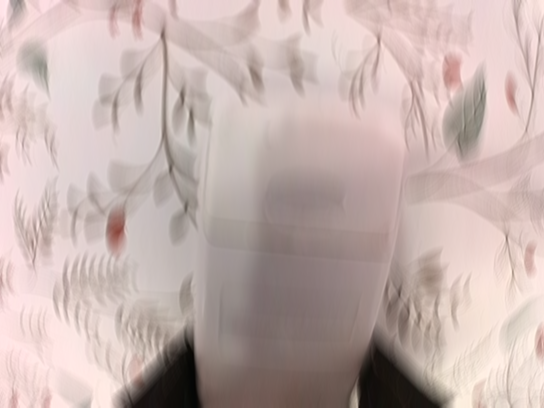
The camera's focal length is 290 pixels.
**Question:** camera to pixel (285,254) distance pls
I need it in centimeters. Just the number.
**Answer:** 7.0

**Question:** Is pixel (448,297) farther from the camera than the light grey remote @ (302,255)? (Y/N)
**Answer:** Y

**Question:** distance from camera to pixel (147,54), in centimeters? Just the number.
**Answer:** 8.0

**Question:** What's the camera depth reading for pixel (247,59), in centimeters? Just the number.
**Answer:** 8.1

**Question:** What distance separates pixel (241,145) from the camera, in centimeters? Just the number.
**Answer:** 6.7

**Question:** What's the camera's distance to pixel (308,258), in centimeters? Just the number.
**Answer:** 7.0

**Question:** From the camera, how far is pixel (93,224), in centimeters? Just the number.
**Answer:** 8.8

